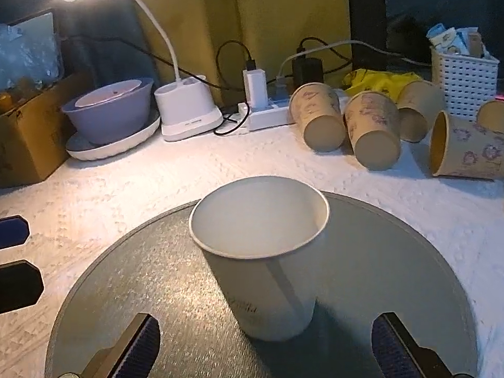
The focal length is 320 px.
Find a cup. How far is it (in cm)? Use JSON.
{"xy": [265, 257], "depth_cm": 13.3}
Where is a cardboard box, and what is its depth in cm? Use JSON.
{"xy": [9, 137], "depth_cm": 36.4}
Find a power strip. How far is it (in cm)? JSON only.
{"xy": [265, 111], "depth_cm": 45.6}
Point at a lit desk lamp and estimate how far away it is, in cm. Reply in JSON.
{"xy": [176, 106], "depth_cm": 48.3}
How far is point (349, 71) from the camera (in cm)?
50.3
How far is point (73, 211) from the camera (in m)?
0.347
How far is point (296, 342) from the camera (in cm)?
18.9
